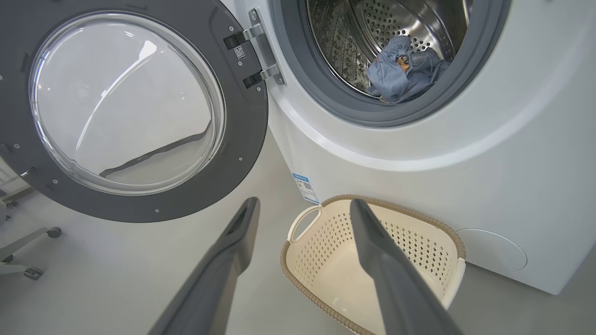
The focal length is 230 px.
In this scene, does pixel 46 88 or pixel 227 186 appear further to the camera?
pixel 227 186

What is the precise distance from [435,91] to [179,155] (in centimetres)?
42.6

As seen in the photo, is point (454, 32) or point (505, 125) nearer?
point (505, 125)

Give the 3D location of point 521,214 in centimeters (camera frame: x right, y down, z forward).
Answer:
(28.3, 6.1, 27.7)

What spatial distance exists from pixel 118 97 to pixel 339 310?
539 mm

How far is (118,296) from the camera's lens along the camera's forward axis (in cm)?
67.6

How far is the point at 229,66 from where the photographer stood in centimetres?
40.4

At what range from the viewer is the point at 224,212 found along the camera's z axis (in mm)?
834

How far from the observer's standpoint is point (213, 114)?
1.372 feet

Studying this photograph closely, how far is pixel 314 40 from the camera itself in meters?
0.44

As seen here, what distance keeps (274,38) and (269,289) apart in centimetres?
53.3

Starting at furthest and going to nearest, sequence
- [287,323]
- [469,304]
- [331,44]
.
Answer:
[331,44] > [287,323] > [469,304]

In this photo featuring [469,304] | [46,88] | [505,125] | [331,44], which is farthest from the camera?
[331,44]

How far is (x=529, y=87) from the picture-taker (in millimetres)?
212

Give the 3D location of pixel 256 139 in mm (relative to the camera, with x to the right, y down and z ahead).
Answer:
(-88, -56, 482)

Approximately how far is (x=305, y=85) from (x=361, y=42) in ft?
0.83

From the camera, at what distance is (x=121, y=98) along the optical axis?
354mm

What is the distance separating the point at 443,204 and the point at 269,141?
89.2 cm

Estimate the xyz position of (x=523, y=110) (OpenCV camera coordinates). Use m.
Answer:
(0.230, -0.056, 0.222)

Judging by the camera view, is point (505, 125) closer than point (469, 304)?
Yes

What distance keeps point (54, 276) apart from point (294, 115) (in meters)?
1.21

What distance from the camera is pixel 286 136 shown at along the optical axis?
554 mm

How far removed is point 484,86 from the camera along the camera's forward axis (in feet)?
0.79
